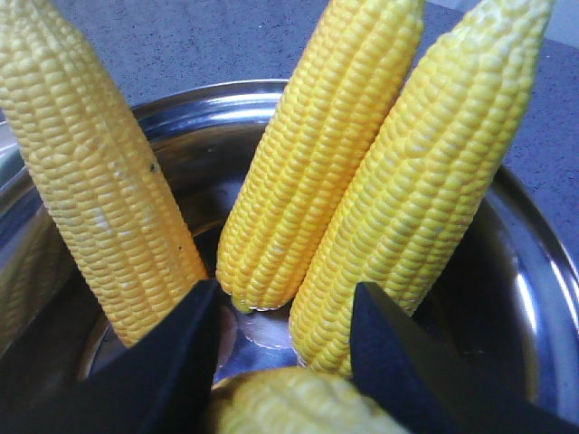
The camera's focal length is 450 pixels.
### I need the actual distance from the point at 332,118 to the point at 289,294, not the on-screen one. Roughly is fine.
9 cm.

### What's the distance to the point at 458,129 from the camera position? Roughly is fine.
14 cm.

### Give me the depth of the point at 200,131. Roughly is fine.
23 cm.

